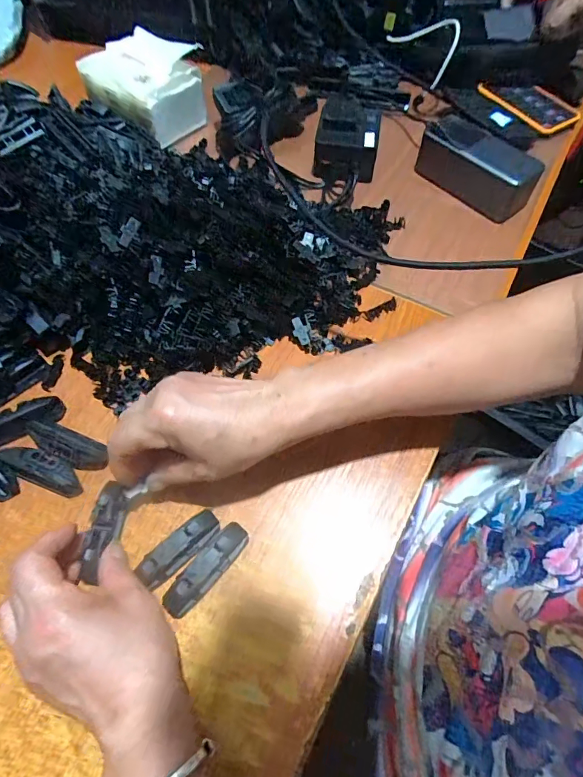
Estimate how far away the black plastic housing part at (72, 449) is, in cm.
35.6
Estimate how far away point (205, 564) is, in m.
0.304
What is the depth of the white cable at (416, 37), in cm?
56.4
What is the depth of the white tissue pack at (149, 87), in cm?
55.4
